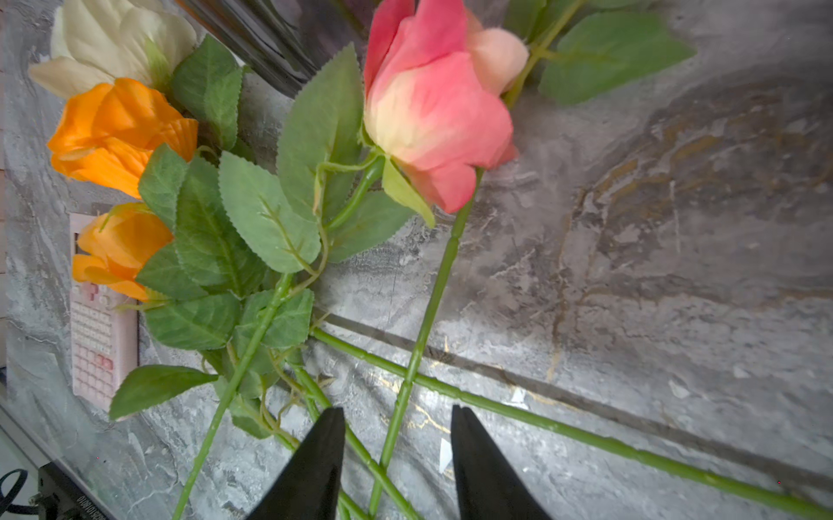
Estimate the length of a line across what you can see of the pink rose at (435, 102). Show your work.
Actual size: about 4.9 cm
Opposite edges: (365, 92), (509, 114)
Apparent size = sqrt((509 - 365)^2 + (114 - 92)^2) = 146 px
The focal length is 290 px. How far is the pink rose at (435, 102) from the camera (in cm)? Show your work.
Distance from the camera = focal length * actual size / apparent size = 290 * 4.9 / 146 = 9.7 cm
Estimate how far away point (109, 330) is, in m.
0.248
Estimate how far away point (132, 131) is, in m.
0.157
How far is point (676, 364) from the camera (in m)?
0.117
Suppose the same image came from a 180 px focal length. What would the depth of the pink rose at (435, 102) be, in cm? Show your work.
Distance from the camera = focal length * actual size / apparent size = 180 * 4.9 / 146 = 6.0 cm
